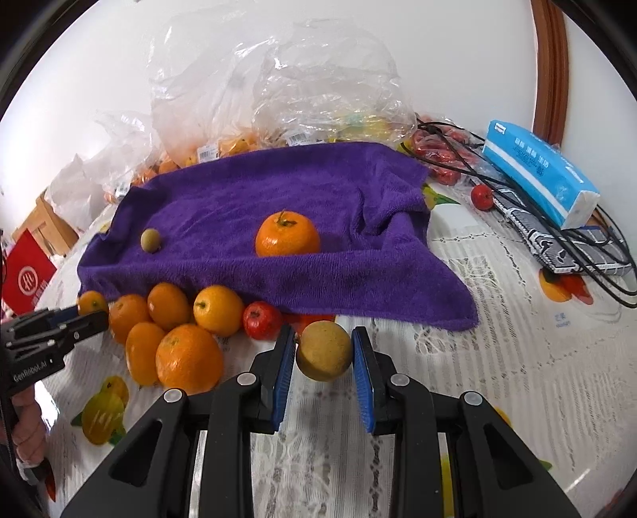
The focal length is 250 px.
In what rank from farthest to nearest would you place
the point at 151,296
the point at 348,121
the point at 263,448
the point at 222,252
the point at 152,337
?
1. the point at 348,121
2. the point at 222,252
3. the point at 151,296
4. the point at 152,337
5. the point at 263,448

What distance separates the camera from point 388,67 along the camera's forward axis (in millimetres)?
176

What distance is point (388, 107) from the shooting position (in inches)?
8.59

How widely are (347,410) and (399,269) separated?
0.079m

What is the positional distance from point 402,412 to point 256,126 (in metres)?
0.354

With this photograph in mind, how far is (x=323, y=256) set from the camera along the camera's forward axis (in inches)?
5.23

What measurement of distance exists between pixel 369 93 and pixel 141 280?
286 millimetres

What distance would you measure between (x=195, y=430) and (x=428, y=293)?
132 mm

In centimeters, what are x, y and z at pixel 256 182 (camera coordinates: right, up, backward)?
(-8.4, 11.1, -28.6)

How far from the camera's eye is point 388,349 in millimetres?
131

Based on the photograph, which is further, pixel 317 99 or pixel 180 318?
pixel 317 99

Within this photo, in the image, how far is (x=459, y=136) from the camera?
0.893 ft

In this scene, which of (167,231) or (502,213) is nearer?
(502,213)

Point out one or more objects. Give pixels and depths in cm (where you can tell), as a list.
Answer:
- tablecloth [497, 359]: 11.3 cm
- blue tissue pack [537, 175]
- yellow-brown round fruit [325, 350]: 10.4 cm
- red box [25, 275]
- towel [229, 219]: 23.4 cm
- small red fruit [262, 319]: 13.4 cm

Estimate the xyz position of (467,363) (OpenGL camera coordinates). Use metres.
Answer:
(0.083, -0.053, -0.116)

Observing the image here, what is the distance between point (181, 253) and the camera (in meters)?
0.205

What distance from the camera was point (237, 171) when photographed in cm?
29.2

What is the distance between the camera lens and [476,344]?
12.3 cm
